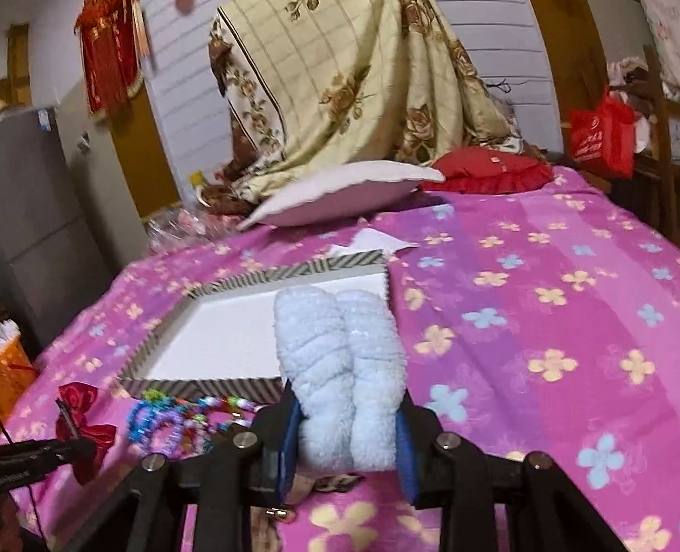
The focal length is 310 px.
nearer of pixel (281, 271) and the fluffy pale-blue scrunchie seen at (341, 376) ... the fluffy pale-blue scrunchie seen at (341, 376)
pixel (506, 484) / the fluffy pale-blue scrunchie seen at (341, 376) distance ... 6.2 centimeters
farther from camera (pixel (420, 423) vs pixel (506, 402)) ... pixel (506, 402)
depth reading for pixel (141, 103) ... 113.1 centimeters
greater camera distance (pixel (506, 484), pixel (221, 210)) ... pixel (221, 210)
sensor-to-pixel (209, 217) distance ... 104.7 centimeters
